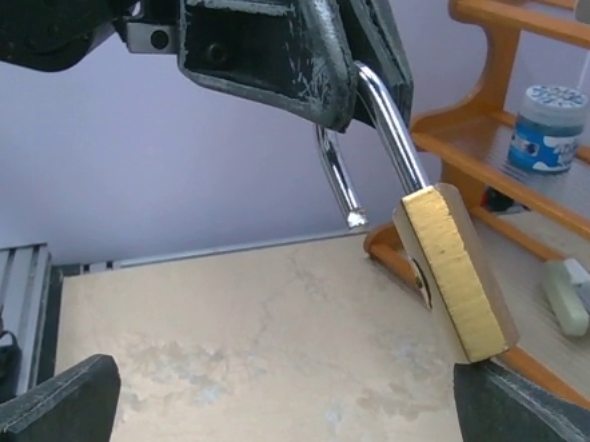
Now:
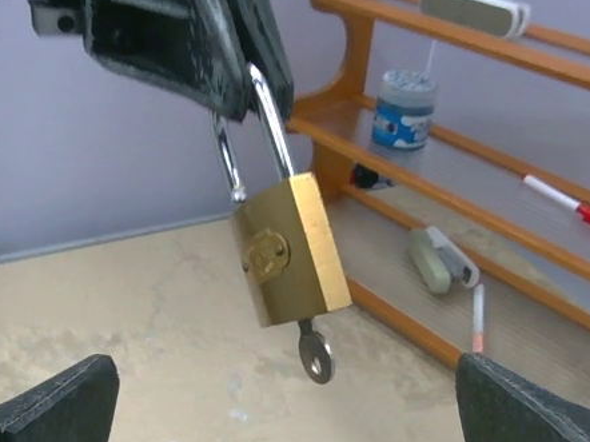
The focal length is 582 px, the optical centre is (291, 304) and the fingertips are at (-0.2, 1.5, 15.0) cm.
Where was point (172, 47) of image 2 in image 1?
[269, 56]
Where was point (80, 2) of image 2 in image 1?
[176, 15]
